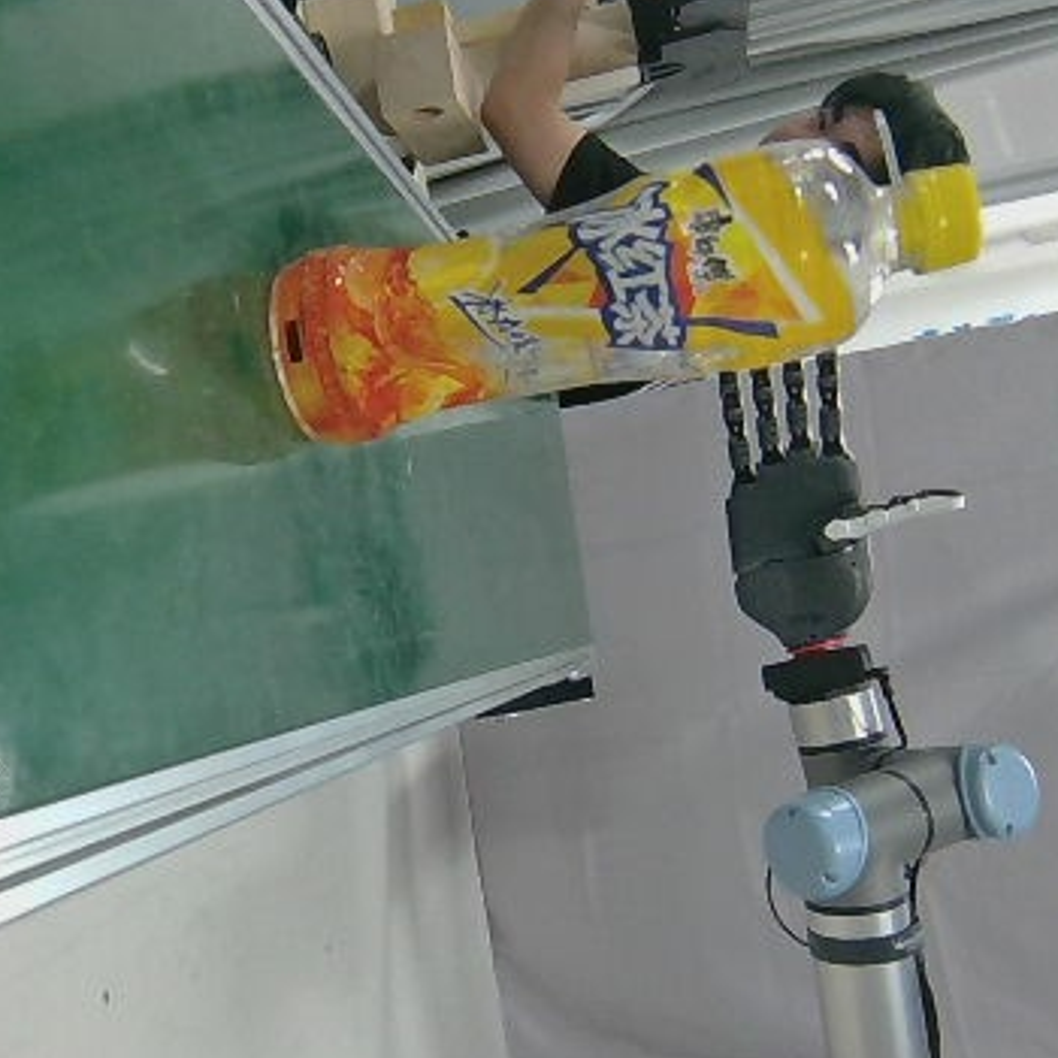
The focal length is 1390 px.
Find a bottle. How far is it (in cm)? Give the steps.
Position in the image: (751, 258)
Opposite edges: (607, 198), (650, 381)
Size in the image = √((650 - 607)² + (381 - 198)²) = 188 px
Actual size ≈ 6.4 cm
Distance from the camera = focal length × actual size / size in the image = 1390 × 6.4 / 188 = 47.3 cm
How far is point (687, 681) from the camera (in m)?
1.567
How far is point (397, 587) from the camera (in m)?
0.585
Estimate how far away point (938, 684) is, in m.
1.467
